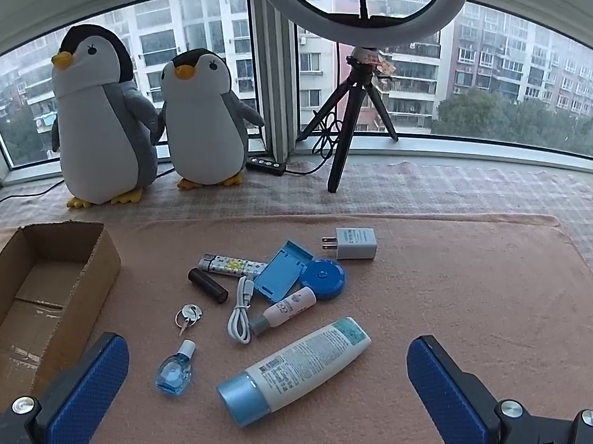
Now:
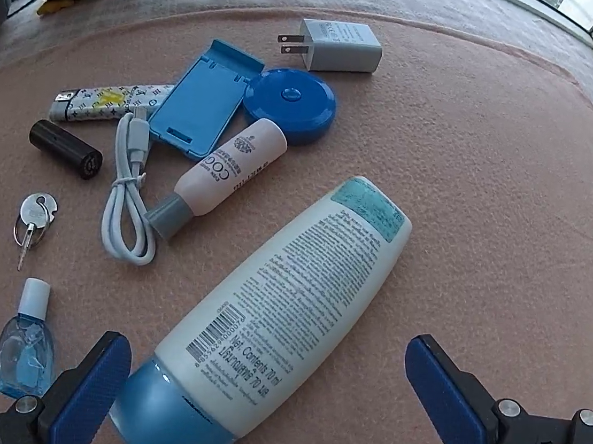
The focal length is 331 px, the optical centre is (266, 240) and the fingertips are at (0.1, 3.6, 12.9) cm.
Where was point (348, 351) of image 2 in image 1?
[330, 391]
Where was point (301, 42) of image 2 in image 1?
[334, 243]
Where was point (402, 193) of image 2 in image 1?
[373, 325]
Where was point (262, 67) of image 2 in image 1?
[311, 257]
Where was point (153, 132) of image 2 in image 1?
[255, 287]
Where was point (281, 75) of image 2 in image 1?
[319, 263]
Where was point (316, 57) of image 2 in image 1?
[340, 252]
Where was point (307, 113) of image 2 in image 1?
[329, 284]
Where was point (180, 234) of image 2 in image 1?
[262, 334]
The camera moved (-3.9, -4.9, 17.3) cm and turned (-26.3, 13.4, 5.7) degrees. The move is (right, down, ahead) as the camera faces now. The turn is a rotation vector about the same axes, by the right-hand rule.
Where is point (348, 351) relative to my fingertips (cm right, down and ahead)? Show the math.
In image 1: (330, 391)
Lens distortion: too large to triangulate
Depth ≈ 13.2 cm
Right of the camera ≈ 3.5 cm
Down from the camera ≈ 4.7 cm
Offset = (right, down, depth) - fingertips = (3.5, 4.7, 13.2) - (0.1, 3.6, 12.9) = (3.4, 1.1, 0.3) cm
Between the fingers? maybe
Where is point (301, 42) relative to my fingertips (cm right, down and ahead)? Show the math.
In image 1: (334, 243)
Lens distortion: large, but it mostly cancels out here
Corrected for the turn = (334, 243) rotated by (26.3, -13.4, -5.7) degrees = (249, 78)
Shift in x = 249 - 301 = -52 px
Pixels from centre = 249 - 266 = -17 px
Depth = (focal length * move right - pixels from centre * move ahead) / shift = (331 * (-3.9) - (-17) * 17.3) / (-52) = (-1290.9 - (-294.1)) / (-52) = -996.8 / (-52) = 19.2 cm
Right of the camera ≈ 2.3 cm
Down from the camera ≈ -13.2 cm
Offset = (right, down, depth) - fingertips = (2.3, -13.2, 19.2) - (0.1, 3.6, 12.9) = (2.2, -16.8, 6.3) cm
Between the fingers? no
